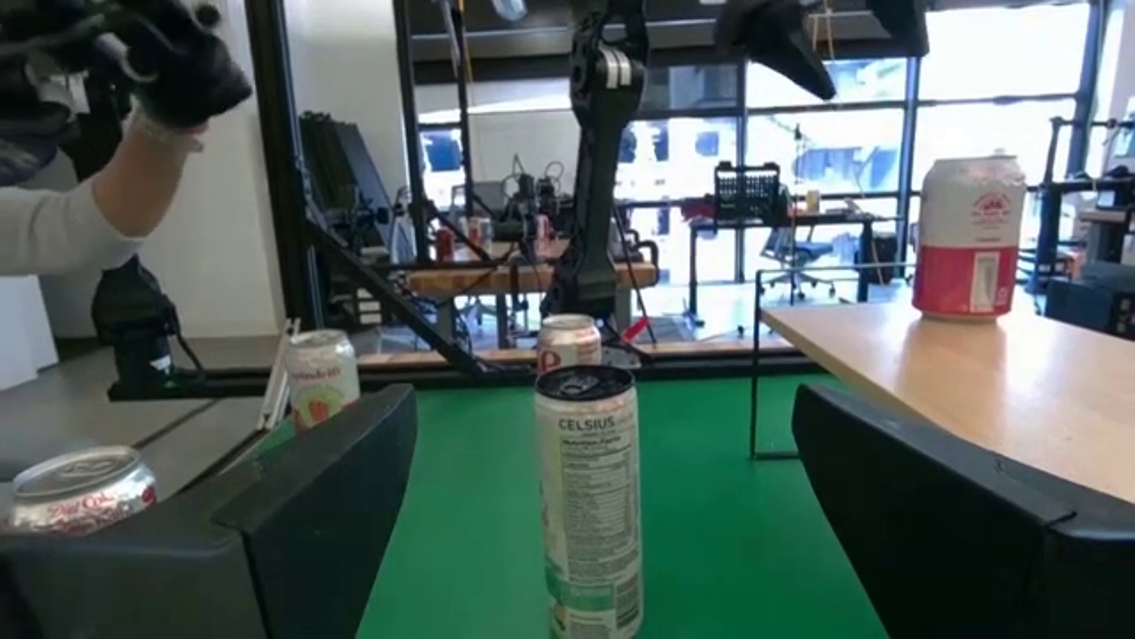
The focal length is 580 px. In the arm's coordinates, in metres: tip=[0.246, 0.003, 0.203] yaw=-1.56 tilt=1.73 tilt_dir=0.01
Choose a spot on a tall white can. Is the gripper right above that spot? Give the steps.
Tall white can: at (586, 393)
Going straight down, the gripper lands: below the picture
Offset right in the picture ≈ -0.002 m
Offset up in the picture ≈ 0.159 m
Picture right, in the arm's axes = (cos(yaw), sin(yaw)) = (cos(-1.56), sin(-1.56)) = (0.011, -1.000)
Picture up, in the arm's axes = (-sin(yaw), cos(yaw)) = (1.000, 0.011)
Move = offset right · picture right + offset up · picture up = -0.002 · (0.011, -1.000) + 0.159 · (1.000, 0.011) = (0.159, 0.004) m
Goal = tip + move = (0.246, 0.003) + (0.159, 0.004) = (0.405, 0.007) m
Length of the move = √(0.159² + 0.004²) = 0.159 m
Lined up (within 0.02 m)? 0.159 ≥ 0.02, so no
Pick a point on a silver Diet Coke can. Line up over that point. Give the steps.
Silver Diet Coke can: at (80, 490)
Going straight down, the gripper lands: below the picture
Offset right in the picture ≈ -0.273 m
Offset up in the picture ≈ 0.177 m
Picture right, in the arm's axes = (cos(yaw), sin(yaw)) = (cos(-1.56), sin(-1.56)) = (0.011, -1.000)
Picture up, in the arm's axes = (-sin(yaw), cos(yaw)) = (1.000, 0.011)
Move = offset right · picture right + offset up · picture up = -0.273 · (0.011, -1.000) + 0.177 · (1.000, 0.011) = (0.174, 0.275) m
Goal = tip + move = (0.246, 0.003) + (0.174, 0.275) = (0.420, 0.278) m
Length of the move = √(0.174² + 0.275²) = 0.325 m
Lined up before moving (within 0.02 m)? 0.325 ≥ 0.02, so no
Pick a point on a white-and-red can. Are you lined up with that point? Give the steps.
White-and-red can: at (976, 185)
Going straight down, the gripper lands: below the picture
Offset right in the picture ≈ 0.274 m
Offset up in the picture ≈ 0.301 m
Picture right, in the arm's axes = (cos(yaw), sin(yaw)) = (cos(-1.56), sin(-1.56)) = (0.011, -1.000)
Picture up, in the arm's axes = (-sin(yaw), cos(yaw)) = (1.000, 0.011)
Move = offset right · picture right + offset up · picture up = 0.274 · (0.011, -1.000) + 0.301 · (1.000, 0.011) = (0.304, -0.271) m
Goal = tip + move = (0.246, 0.003) + (0.304, -0.271) = (0.550, -0.268) m
Length of the move = √(0.304² + (-0.271)²) = 0.407 m
Lined up (within 0.02 m)? 0.407 ≥ 0.02, so no
